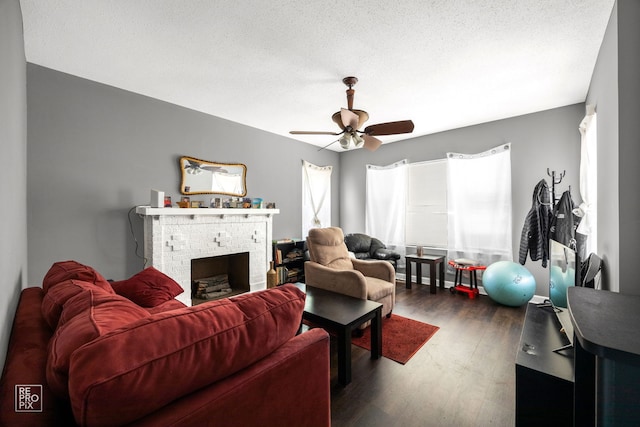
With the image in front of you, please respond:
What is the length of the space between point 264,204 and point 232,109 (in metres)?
1.48

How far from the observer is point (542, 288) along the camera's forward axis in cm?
357

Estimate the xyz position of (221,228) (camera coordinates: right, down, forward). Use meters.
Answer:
(-1.30, 0.20, 3.59)

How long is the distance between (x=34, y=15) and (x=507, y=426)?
398cm

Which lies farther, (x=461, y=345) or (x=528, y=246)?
(x=528, y=246)

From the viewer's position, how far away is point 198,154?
3586 mm

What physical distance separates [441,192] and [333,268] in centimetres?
237

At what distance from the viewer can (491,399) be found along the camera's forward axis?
70.4 inches

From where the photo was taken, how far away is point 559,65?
2.46m

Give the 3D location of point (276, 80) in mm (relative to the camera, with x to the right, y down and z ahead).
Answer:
(-440, -1345, 2760)

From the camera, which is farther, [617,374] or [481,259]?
[481,259]

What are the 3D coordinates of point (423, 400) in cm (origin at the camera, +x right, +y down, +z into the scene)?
(68, 122, 178)

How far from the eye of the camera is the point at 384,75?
104 inches

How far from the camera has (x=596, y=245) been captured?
2297 millimetres

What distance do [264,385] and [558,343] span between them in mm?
1703

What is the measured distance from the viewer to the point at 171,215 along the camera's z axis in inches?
122

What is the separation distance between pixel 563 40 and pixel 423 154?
257cm

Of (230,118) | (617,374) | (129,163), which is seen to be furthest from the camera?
(230,118)

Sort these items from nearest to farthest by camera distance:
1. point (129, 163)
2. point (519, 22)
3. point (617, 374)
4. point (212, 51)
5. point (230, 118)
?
1. point (617, 374)
2. point (519, 22)
3. point (212, 51)
4. point (129, 163)
5. point (230, 118)

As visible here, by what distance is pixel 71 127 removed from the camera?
2.66 metres

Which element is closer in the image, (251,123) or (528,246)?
(528,246)

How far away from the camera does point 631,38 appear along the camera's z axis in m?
1.59

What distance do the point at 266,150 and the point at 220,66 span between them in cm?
195
